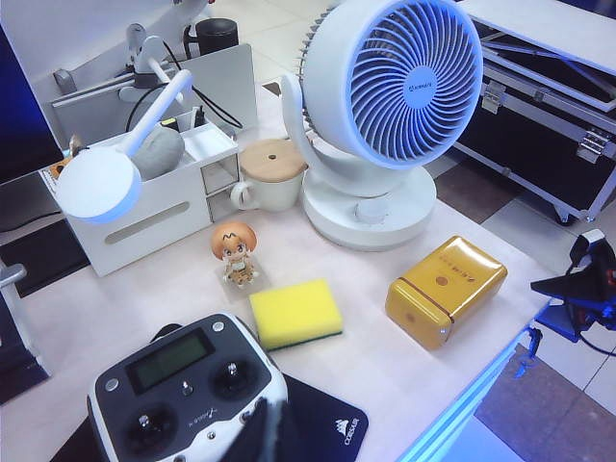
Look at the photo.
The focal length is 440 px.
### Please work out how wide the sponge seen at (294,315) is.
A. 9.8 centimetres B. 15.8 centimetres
A. 9.8 centimetres

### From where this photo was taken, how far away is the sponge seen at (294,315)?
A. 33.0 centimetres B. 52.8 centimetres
B. 52.8 centimetres

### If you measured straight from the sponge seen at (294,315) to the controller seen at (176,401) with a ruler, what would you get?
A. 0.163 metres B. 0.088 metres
A. 0.163 metres

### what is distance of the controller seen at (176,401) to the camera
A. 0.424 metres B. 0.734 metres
A. 0.424 metres

